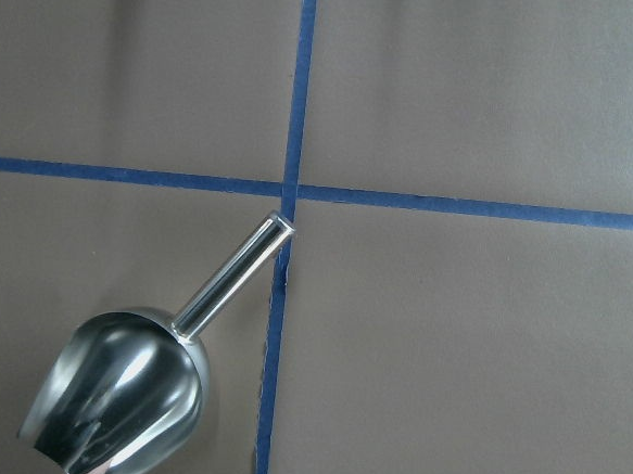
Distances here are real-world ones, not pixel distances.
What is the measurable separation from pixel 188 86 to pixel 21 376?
23.9cm

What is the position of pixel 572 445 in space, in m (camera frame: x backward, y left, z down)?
(-0.337, -0.172, 0.140)

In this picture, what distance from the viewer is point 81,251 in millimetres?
355

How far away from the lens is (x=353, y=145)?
0.35m

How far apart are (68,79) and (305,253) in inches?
8.27

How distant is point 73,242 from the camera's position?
1.167ft

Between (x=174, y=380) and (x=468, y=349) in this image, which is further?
(x=468, y=349)

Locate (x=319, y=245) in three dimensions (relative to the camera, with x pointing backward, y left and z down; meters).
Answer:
(-0.347, -0.002, 0.006)

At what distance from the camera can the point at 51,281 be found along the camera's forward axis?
1.169 feet

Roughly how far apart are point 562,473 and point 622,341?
0.320 feet

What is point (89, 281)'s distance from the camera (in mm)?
355

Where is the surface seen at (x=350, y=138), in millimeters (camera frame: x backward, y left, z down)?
(-347, -23, -68)

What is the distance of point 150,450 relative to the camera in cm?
32.2

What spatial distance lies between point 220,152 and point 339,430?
0.21m

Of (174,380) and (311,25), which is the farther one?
(311,25)

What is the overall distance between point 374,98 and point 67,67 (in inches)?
8.64

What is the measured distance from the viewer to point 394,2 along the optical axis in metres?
0.35

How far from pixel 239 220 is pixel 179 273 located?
0.184 feet

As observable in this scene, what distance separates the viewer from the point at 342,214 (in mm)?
346

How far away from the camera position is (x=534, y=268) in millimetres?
340
